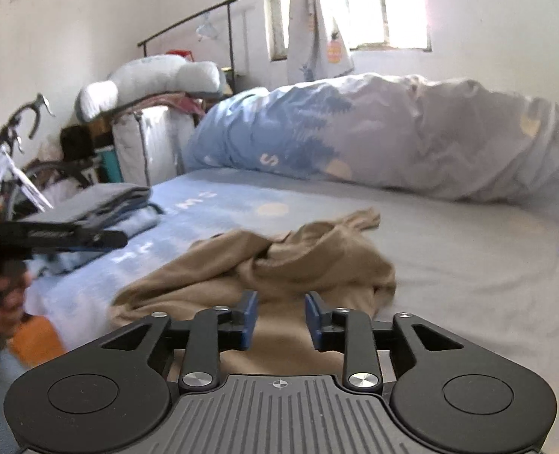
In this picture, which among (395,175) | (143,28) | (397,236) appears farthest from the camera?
(143,28)

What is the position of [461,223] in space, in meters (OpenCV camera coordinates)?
(0.378, -0.008, 0.500)

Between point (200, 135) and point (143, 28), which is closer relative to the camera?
point (200, 135)

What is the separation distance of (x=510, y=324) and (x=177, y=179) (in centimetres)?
101.0

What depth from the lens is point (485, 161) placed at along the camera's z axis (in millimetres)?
547

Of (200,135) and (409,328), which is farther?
(200,135)

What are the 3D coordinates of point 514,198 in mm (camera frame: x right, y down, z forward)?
(603, -75, 537)

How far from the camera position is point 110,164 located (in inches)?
53.72

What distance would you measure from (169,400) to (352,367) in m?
0.043

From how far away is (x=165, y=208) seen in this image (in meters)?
0.704

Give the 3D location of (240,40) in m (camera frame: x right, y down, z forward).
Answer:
(-0.241, -1.139, 1.450)

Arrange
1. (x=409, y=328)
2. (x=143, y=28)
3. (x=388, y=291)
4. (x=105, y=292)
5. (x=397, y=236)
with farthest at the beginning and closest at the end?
(x=143, y=28) > (x=397, y=236) > (x=105, y=292) > (x=388, y=291) > (x=409, y=328)

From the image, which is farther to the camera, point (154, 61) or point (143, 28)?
point (143, 28)

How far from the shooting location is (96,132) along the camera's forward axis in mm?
1339

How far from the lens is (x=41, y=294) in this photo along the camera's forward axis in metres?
0.381

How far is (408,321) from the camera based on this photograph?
82mm

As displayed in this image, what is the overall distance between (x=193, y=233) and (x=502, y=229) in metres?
0.651

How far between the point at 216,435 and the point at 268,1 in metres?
1.829

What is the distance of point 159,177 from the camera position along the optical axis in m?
1.202

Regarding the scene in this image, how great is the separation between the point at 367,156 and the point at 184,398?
69.9cm

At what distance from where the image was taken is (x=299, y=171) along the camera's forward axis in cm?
80.8

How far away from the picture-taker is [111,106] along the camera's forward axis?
1060 mm

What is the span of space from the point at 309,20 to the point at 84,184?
145.6 cm
